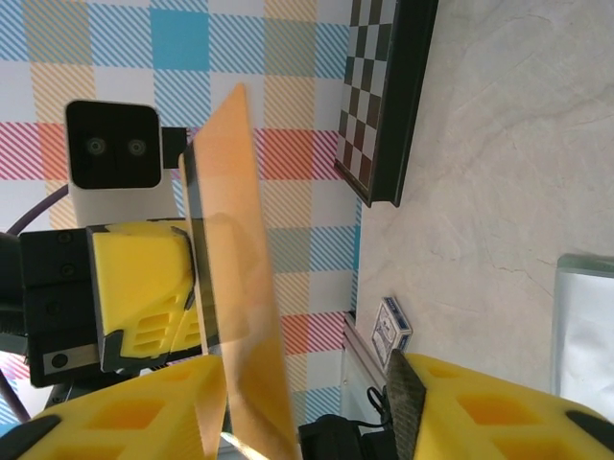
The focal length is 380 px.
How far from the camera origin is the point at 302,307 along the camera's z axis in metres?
0.733

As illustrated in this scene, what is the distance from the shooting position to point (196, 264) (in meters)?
0.116

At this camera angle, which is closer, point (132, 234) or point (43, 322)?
point (132, 234)

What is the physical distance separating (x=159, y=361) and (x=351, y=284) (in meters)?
0.608

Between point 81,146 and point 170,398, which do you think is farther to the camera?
point 81,146

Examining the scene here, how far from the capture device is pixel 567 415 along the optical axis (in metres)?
0.061

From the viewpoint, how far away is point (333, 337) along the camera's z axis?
76.3 cm

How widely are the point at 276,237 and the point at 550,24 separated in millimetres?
505

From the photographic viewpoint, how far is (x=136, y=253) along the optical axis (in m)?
0.120

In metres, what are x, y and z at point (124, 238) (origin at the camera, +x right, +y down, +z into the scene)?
(-0.058, 0.002, 0.122)

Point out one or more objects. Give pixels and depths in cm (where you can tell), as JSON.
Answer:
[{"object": "thin yellow-orange plastic card", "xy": [235, 268]}, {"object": "black-and-white checkered board", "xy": [379, 81], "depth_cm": 45.8}]

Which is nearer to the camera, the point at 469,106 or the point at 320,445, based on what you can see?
the point at 469,106

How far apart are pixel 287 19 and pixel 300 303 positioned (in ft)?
1.642

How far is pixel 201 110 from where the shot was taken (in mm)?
615

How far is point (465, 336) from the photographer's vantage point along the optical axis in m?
0.370

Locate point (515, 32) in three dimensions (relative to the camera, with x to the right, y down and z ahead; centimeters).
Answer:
(16.9, -15.8, 29.6)

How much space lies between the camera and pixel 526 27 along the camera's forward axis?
28.5cm
